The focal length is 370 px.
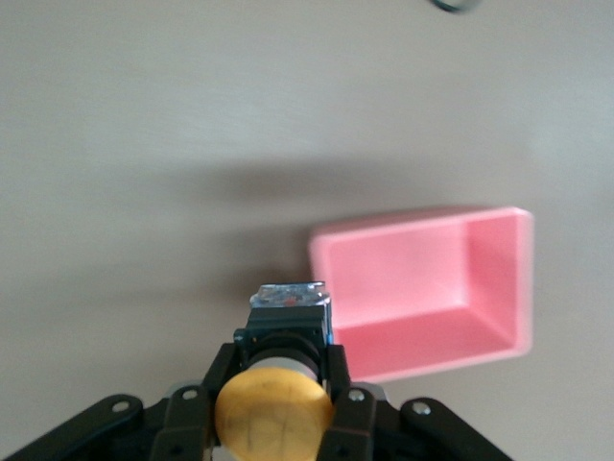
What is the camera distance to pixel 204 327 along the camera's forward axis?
31.1cm

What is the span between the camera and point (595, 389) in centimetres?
37.8

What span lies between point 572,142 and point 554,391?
0.245 metres

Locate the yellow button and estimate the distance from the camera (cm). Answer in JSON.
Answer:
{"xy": [275, 415], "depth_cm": 11.8}

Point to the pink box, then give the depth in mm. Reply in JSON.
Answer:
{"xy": [421, 279], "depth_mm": 328}

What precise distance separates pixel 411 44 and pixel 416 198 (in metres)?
0.121

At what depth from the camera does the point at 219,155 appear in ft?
0.936

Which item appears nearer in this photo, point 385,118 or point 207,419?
point 207,419

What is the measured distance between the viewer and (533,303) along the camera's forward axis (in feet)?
1.146

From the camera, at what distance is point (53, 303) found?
0.953ft

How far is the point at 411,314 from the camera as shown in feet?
1.097

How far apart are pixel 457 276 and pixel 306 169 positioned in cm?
16.5

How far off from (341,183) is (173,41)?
162 millimetres

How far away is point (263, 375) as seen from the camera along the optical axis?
0.121 m

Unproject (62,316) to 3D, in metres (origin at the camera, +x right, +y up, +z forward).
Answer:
(-0.197, -0.067, 0.293)

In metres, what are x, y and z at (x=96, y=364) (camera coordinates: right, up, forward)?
(-0.176, -0.110, 0.305)

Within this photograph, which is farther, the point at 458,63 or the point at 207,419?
the point at 458,63

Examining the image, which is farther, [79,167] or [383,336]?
[383,336]

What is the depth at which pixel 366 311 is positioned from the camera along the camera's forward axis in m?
0.328
